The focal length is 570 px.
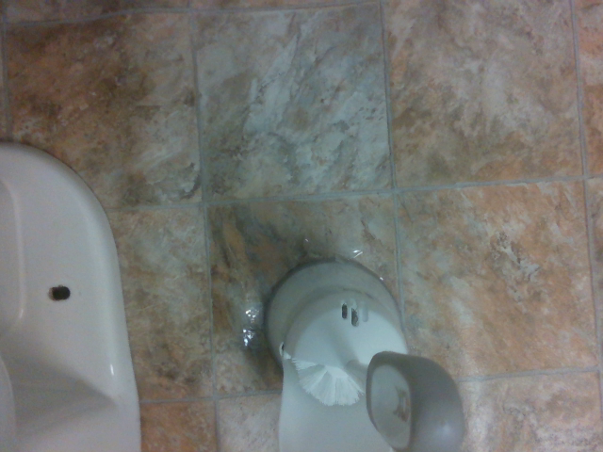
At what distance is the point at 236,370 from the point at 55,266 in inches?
8.09

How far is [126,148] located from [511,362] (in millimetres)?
440

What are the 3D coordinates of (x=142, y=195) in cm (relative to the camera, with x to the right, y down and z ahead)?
(-15.8, -2.3, 57.0)

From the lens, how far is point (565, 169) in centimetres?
58.2

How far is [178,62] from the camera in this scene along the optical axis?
0.57m

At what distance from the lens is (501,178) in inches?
22.83

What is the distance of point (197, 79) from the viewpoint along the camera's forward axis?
57.1 cm

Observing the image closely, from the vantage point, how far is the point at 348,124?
575mm

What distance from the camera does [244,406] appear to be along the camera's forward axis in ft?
1.88

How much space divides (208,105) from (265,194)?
105 millimetres

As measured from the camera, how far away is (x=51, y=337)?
563 millimetres

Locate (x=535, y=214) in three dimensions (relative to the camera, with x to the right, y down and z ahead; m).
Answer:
(0.235, -0.005, 0.580)

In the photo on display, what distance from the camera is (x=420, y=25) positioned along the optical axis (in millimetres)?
579

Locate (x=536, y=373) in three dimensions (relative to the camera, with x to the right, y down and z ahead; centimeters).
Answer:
(23.5, 15.5, 58.0)

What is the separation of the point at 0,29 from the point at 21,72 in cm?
4.8

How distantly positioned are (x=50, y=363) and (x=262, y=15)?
40.0cm

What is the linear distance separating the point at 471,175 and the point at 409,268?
4.45 inches

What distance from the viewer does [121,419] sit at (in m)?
0.55
